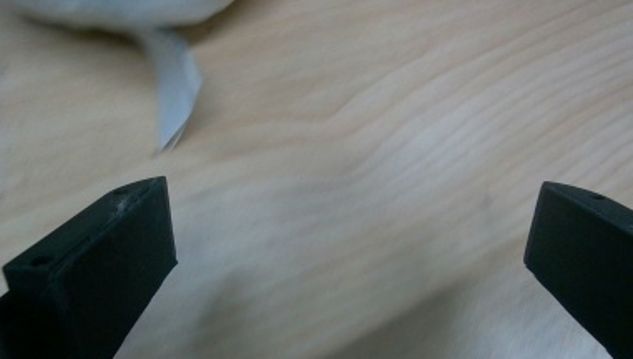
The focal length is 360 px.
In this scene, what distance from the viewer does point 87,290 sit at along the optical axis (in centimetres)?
6.0

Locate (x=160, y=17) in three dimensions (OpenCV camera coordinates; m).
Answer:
(-0.069, -0.072, 0.159)

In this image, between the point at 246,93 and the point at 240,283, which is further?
the point at 246,93

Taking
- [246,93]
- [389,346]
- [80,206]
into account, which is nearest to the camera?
[389,346]

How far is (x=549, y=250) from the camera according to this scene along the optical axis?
0.271 ft

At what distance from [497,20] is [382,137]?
92mm

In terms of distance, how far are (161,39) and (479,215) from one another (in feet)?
0.506

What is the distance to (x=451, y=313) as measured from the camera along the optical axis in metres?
0.110

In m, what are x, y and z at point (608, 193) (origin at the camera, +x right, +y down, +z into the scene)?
(0.106, 0.005, 0.129)

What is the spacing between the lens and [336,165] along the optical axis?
0.440ft

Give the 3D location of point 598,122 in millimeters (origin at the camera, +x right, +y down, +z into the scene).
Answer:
(114, -23, 145)

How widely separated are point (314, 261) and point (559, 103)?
121 mm

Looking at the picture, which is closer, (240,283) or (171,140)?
(240,283)

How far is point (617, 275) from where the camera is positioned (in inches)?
2.64

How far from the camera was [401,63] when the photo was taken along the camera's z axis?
0.159 meters

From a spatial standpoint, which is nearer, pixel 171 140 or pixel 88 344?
pixel 88 344

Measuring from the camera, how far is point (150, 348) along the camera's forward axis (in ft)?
0.344

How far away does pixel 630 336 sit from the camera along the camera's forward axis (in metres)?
0.066

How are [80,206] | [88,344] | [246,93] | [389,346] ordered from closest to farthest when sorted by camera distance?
1. [88,344]
2. [389,346]
3. [80,206]
4. [246,93]

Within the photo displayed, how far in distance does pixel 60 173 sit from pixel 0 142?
3.2cm

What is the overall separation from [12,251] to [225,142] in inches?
3.10

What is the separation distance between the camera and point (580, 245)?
0.244ft

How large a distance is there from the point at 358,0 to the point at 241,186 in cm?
11.5
